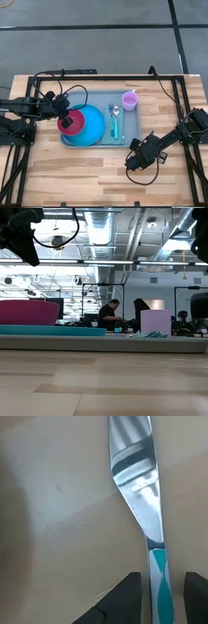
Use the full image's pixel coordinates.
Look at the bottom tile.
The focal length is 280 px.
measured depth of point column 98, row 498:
11cm
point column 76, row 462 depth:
11cm
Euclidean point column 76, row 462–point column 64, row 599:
5cm
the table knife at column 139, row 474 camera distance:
11cm
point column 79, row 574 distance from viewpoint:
11cm
